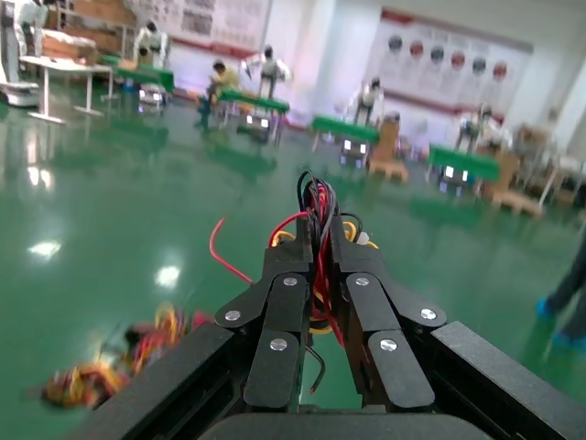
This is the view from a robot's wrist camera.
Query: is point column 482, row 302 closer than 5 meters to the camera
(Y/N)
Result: Y.
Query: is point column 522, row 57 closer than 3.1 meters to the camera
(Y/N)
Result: N.
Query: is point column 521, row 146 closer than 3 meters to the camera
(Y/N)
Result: N.
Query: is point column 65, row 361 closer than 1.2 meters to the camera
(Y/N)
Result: N.
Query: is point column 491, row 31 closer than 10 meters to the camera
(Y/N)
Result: Y.
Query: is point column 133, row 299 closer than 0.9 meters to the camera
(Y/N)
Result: N.
